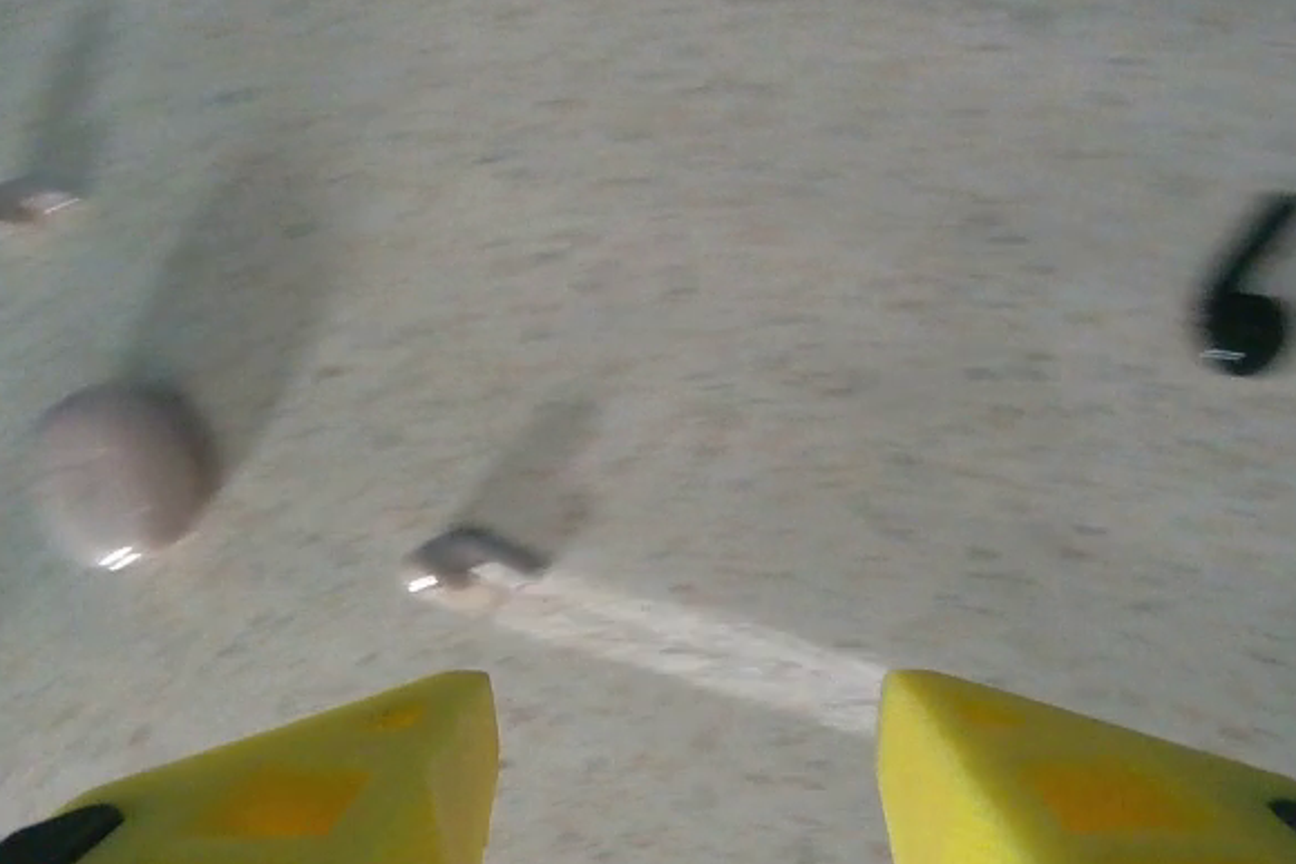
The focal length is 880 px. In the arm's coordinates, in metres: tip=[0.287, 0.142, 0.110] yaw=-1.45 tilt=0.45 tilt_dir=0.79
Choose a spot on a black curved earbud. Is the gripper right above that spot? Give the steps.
Black curved earbud: pixel (1245, 302)
Going straight down, the gripper lands at: (816, 497)
Gap right in the image: about 0.079 m
Gap up in the image: about 0.041 m
Image right, in the arm's axes = (cos(yaw), sin(yaw)) = (cos(-1.45), sin(-1.45)) = (0.121, -0.993)
Image up, in the arm's axes = (-sin(yaw), cos(yaw)) = (0.993, 0.121)
Move = gap right * image right + gap up * image up = 0.079 * (0.121, -0.993) + 0.041 * (0.993, 0.121) = (0.050, -0.073) m
Goal = tip + move = (0.287, 0.142) + (0.050, -0.073) = (0.337, 0.069) m
Length of the move = sqrt(0.050^2 + (-0.073)^2) = 0.088 m
Lined up (within 0.02 m)? 0.088 >= 0.02, so no
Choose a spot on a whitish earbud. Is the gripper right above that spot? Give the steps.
Whitish earbud: pixel (463, 563)
Going straight down, the gripper lands at: (816, 497)
Gap right in the image: about -0.084 m
Gap up in the image: about -0.021 m
Image right, in the arm's axes = (cos(yaw), sin(yaw)) = (cos(-1.45), sin(-1.45)) = (0.121, -0.993)
Image up, in the arm's axes = (-sin(yaw), cos(yaw)) = (0.993, 0.121)
Move = gap right * image right + gap up * image up = -0.084 * (0.121, -0.993) + (-0.021) * (0.993, 0.121) = (-0.031, 0.081) m
Goal = tip + move = (0.287, 0.142) + (-0.031, 0.081) = (0.256, 0.223) m
Length of the move = sqrt((-0.031)^2 + 0.081^2) = 0.087 m
Lined up (within 0.02 m)? 0.087 >= 0.02, so no
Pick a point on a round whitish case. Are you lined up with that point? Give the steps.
Round whitish case: pixel (121, 469)
Going straight down, the gripper lands at: (816, 497)
Gap right in the image: about -0.176 m
Gap up in the image: about 0.000 m
Image right, in the arm's axes = (cos(yaw), sin(yaw)) = (cos(-1.45), sin(-1.45)) = (0.121, -0.993)
Image up, in the arm's axes = (-sin(yaw), cos(yaw)) = (0.993, 0.121)
Move = gap right * image right + gap up * image up = -0.176 * (0.121, -0.993) + 0.000 * (0.993, 0.121) = (-0.021, 0.175) m
Goal = tip + move = (0.287, 0.142) + (-0.021, 0.175) = (0.266, 0.317) m
Length of the move = sqrt((-0.021)^2 + 0.175^2) = 0.176 m
Lined up (within 0.02 m)? 0.176 >= 0.02, so no
